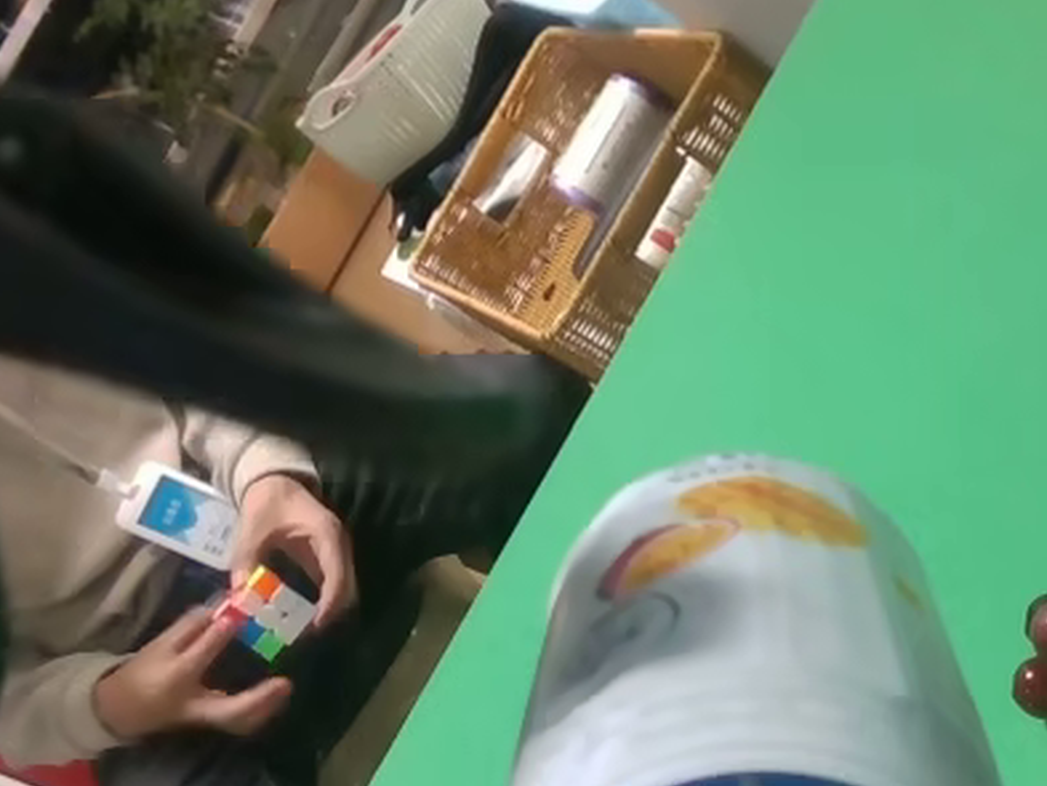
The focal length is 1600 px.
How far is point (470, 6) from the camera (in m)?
1.373
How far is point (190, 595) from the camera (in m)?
1.288
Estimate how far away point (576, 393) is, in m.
1.222
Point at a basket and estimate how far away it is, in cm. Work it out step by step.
Position in the image: (387, 107)
Edges: (338, 159), (486, 2)
Span in the image = √((486 − 338)² + (159 − 2)²) = 216 px
Actual span ≈ 19.1 cm
Depth = focal length × actual span ÷ span in the image = 1600 × 19.1 ÷ 216 = 141.5 cm
